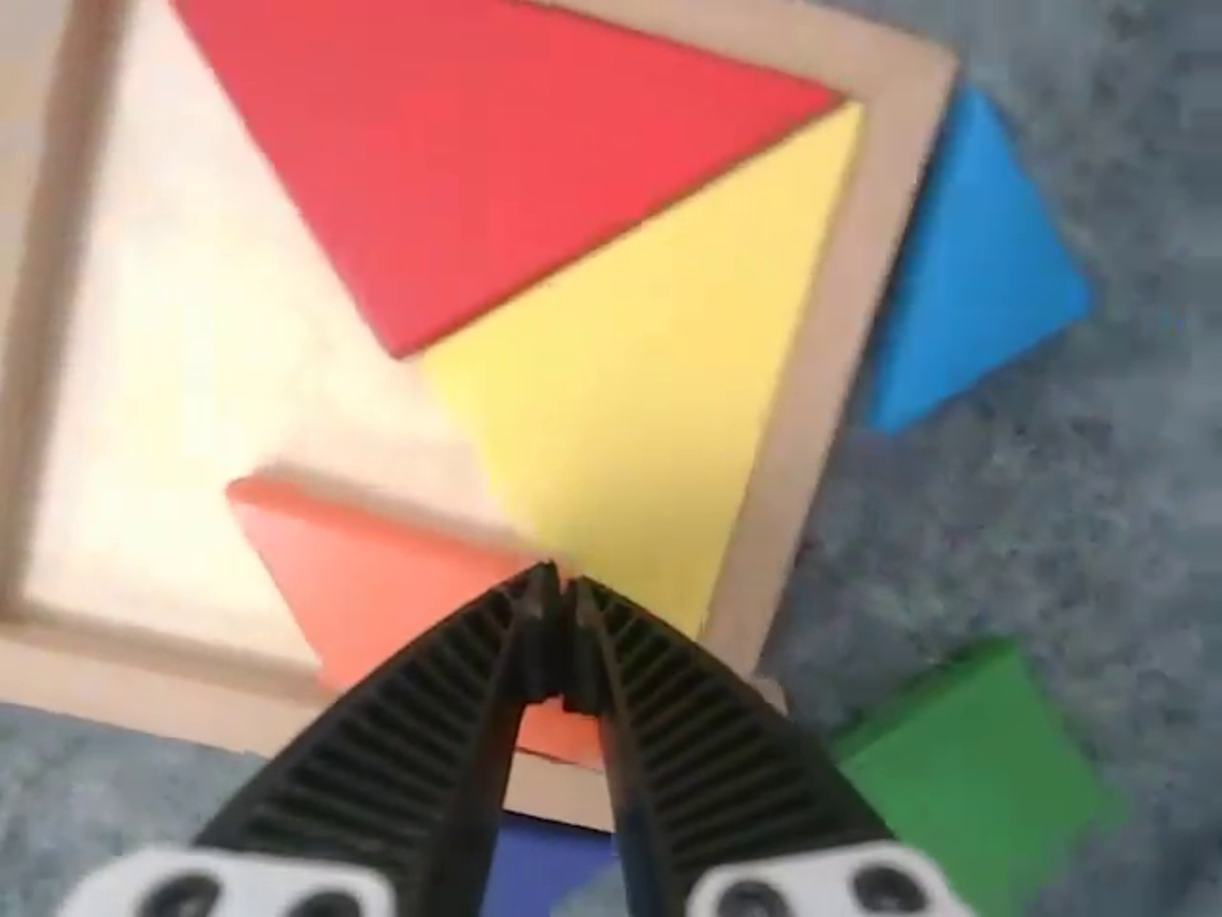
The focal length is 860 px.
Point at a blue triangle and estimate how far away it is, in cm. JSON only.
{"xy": [967, 266], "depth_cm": 11.6}
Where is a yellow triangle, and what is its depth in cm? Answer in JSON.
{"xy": [650, 421], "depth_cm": 11.9}
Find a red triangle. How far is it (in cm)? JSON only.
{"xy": [478, 155], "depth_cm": 11.2}
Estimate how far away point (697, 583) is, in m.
0.123
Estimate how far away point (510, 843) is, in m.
0.130
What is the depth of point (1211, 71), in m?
0.122
